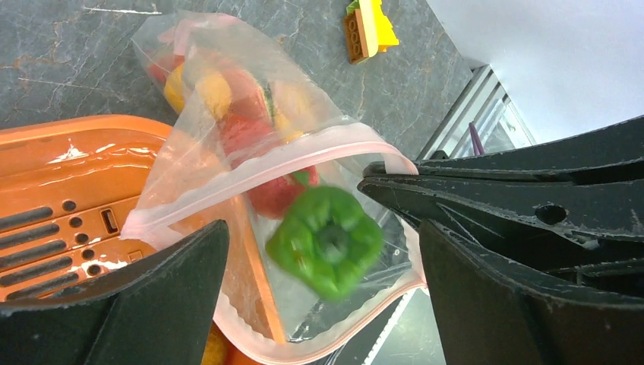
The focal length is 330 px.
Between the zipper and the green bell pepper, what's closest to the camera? the zipper
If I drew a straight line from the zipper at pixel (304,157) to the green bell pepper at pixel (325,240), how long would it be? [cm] 9.2 centimetres
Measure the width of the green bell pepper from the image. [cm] 6.7 centimetres
